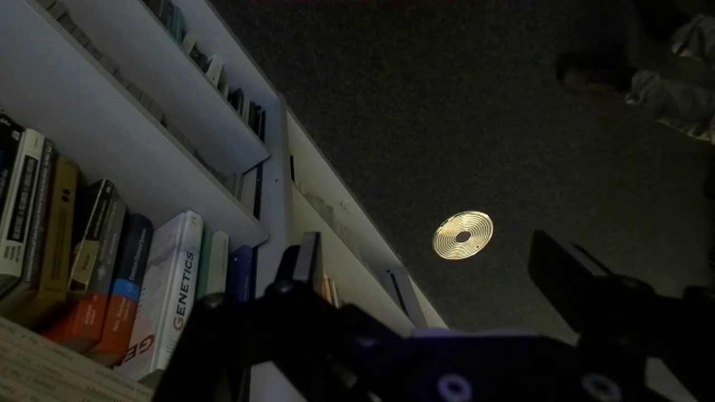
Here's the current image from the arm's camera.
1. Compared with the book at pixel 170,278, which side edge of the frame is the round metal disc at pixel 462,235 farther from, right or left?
left
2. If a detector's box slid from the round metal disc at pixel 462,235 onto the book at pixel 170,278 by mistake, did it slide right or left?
left
